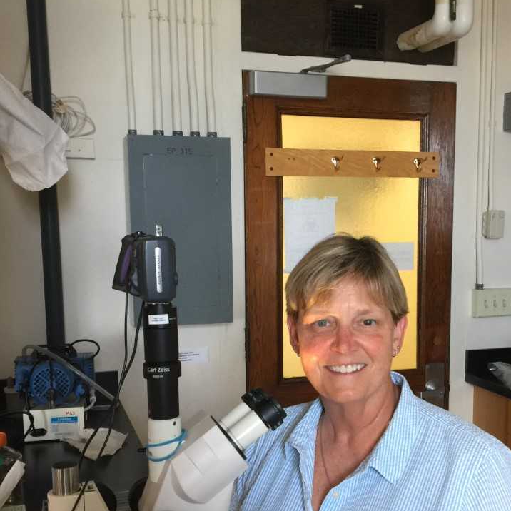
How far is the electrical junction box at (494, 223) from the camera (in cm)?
299.2
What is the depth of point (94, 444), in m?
1.935
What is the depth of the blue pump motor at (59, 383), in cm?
210.2
